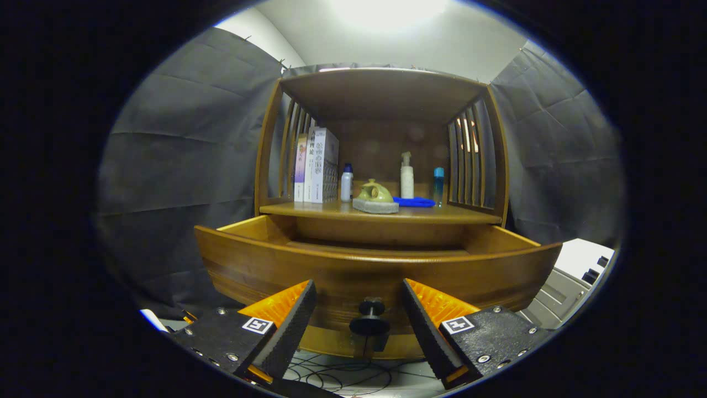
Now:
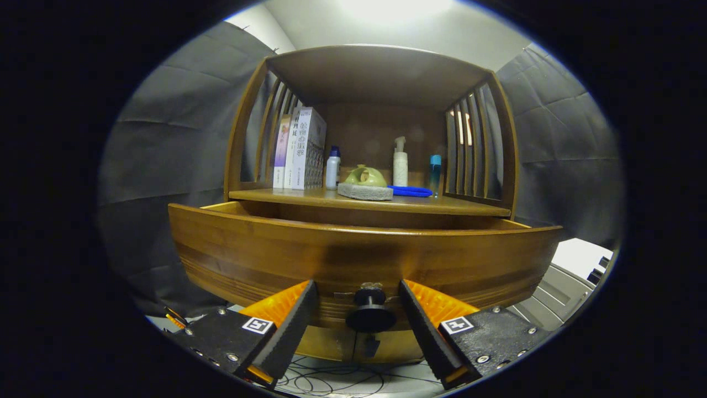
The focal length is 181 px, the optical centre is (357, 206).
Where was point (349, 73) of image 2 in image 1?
[357, 95]
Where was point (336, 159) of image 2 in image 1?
[349, 175]
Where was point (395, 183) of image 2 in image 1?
[403, 195]
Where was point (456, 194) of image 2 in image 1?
[458, 203]
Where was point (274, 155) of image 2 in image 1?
[294, 172]
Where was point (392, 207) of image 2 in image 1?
[399, 219]
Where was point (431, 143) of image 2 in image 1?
[435, 155]
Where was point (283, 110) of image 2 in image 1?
[299, 130]
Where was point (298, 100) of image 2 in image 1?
[311, 118]
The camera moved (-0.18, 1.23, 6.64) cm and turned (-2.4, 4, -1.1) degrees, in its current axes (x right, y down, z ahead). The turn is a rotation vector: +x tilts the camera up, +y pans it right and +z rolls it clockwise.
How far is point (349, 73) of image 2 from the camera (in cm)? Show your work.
In image 1: (357, 95)
Lens distortion: too large to triangulate
Depth by eye ≈ 34.6 cm
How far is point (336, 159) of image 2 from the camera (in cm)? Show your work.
In image 1: (349, 175)
Lens distortion: too large to triangulate
Depth by eye ≈ 48.0 cm
